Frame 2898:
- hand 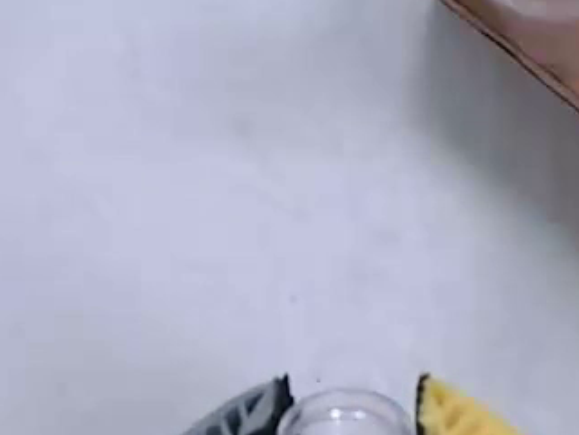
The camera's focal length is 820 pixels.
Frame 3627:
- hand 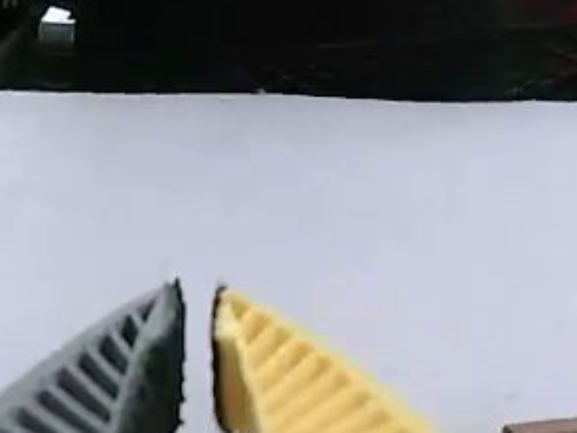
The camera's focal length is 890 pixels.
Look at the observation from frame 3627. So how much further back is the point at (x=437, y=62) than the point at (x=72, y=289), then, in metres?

It's 0.307 m farther away.

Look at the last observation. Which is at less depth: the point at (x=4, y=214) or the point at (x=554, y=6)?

The nearer one is the point at (x=4, y=214).

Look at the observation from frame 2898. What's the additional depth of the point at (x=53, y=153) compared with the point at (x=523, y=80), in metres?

Roughly 0.051 m.

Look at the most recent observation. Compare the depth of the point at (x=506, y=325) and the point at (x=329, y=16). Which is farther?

Farther: the point at (x=329, y=16)

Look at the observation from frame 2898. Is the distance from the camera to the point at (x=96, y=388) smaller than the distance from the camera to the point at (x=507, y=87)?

no

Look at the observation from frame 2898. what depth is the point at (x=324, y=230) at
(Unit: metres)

I'd say 0.236 m.

